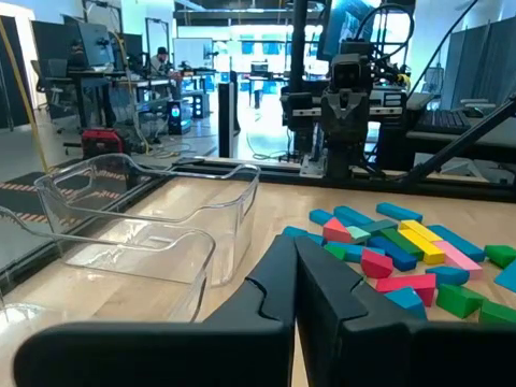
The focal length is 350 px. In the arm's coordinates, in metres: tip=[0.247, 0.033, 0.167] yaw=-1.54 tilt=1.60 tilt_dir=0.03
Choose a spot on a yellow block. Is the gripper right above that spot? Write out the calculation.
Yellow block: at (434, 256)
Where the gripper would land: below the picture
Error right in the picture ≈ 0.221 m
Error up in the picture ≈ 0.301 m
Picture right, in the arm's axes = (cos(yaw), sin(yaw)) = (cos(-1.54), sin(-1.54)) = (0.031, -1.000)
Picture up, in the arm's axes = (-sin(yaw), cos(yaw)) = (1.000, 0.031)
Move = error right * picture right + error up * picture up = 0.221 * (0.031, -1.000) + 0.301 * (1.000, 0.031) = (0.308, -0.212) m
Target = tip + move = (0.247, 0.033) + (0.308, -0.212) = (0.555, -0.179) m
Distance to move = sqrt(0.308^2 + (-0.212)^2) = 0.374 m
Lined up (within 0.02 m)? 0.374 >= 0.02, so no
